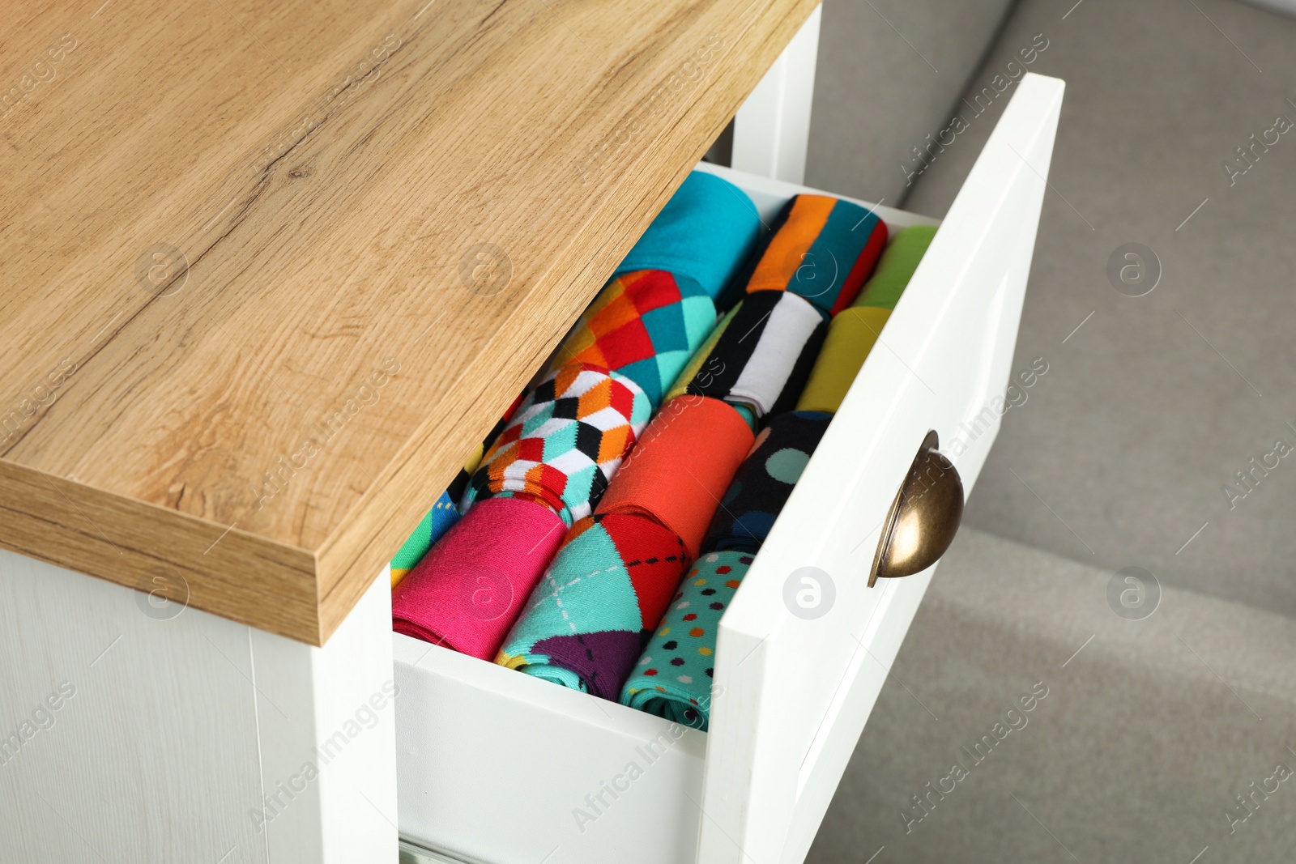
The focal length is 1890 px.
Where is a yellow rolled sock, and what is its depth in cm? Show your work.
Position in the image: (842, 356)
Edge pixels: (812, 410), (871, 306)
Span in the image = √((871 - 812)² + (410 - 306)²) = 120 px
Real span ≈ 6.8 cm
Depth = focal length × real span / span in the image = 1890 × 6.8 / 120 = 107.1 cm
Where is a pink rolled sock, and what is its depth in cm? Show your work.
Position in the image: (479, 576)
Edge pixels: (415, 637), (547, 508)
Span in the image = √((547 - 415)² + (637 - 508)²) = 185 px
Real span ≈ 9.3 cm
Depth = focal length × real span / span in the image = 1890 × 9.3 / 185 = 95.0 cm
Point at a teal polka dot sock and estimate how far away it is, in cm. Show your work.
Position in the image: (687, 644)
Edge pixels: (658, 715), (725, 552)
Span in the image = √((725 - 658)² + (715 - 552)²) = 176 px
Real span ≈ 8.7 cm
Depth = focal length × real span / span in the image = 1890 × 8.7 / 176 = 93.4 cm
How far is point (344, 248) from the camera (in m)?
0.830
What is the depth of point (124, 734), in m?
0.810
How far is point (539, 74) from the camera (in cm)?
94.3
